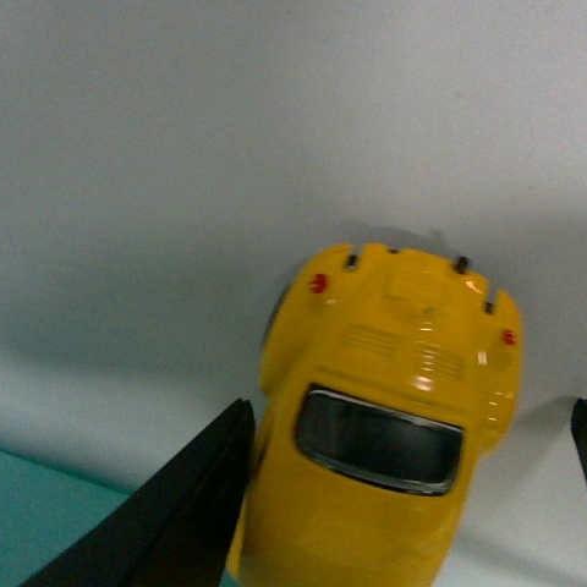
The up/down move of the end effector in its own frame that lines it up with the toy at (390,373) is 0.021m up.
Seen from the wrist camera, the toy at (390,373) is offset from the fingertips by 0.004m left.
